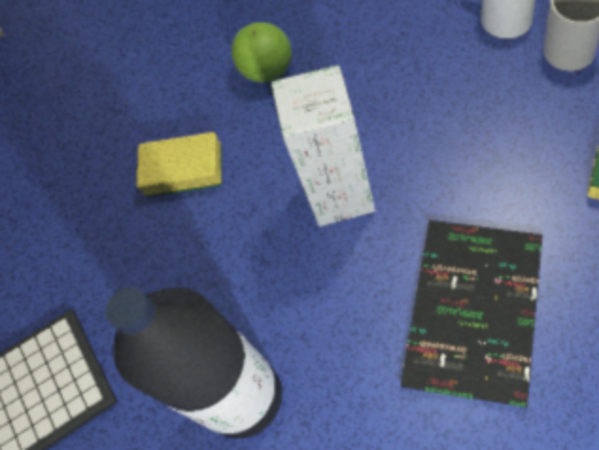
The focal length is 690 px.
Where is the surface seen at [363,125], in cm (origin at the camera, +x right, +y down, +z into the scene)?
(8.7, -13.5, 91.9)

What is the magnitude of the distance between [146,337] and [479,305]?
1.289ft

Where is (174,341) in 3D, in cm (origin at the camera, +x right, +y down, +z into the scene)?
(-9.2, 8.7, 54.8)

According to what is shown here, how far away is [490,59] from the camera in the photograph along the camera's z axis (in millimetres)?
926

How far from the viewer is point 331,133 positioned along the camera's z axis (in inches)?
27.28

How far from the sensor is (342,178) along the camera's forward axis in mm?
775

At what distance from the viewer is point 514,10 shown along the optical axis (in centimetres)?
88.6

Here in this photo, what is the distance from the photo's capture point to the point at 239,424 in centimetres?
71.5

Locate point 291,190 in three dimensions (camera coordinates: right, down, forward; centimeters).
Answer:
(-0.8, -4.6, 89.7)

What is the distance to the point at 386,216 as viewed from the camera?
854mm

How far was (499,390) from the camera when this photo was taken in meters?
0.72

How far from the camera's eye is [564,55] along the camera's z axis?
871 millimetres

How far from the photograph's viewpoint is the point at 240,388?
2.142 feet
